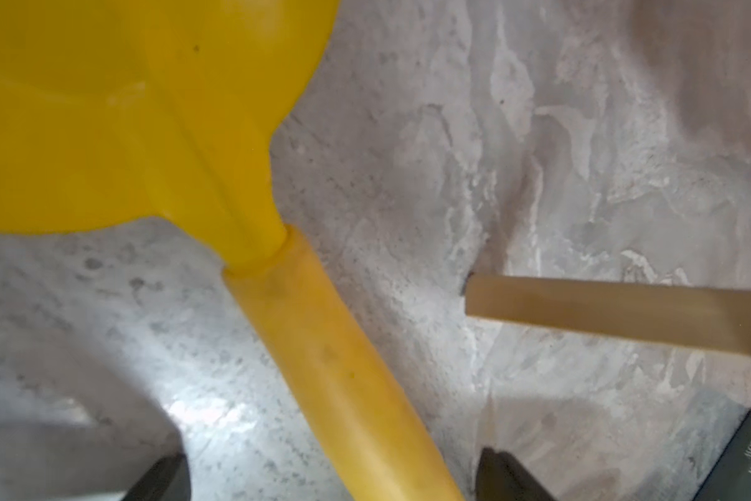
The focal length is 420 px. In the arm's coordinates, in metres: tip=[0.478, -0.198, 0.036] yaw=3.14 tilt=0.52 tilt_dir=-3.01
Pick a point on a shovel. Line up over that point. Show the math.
Shovel: pixel (329, 368)
Where the gripper would land: (334, 469)
Error right in the image ≈ -0.001 m
Error up in the image ≈ 0.028 m
Image right, in the arm's axes = (cos(yaw), sin(yaw)) = (cos(3.14), sin(3.14)) = (-1.000, 0.002)
Image up, in the arm's axes = (-sin(yaw), cos(yaw)) = (-0.002, -1.000)
Move = error right × image right + error up × image up = -0.001 × (-1.000, 0.002) + 0.028 × (-0.002, -1.000) = (0.001, -0.028) m
New position = tip + move = (0.478, -0.198) + (0.001, -0.028) = (0.479, -0.226) m
Distance to move = √(0.001² + (-0.028)²) = 0.028 m
Lined up already (within 0.02 m)? 0.028 ≥ 0.02, so no
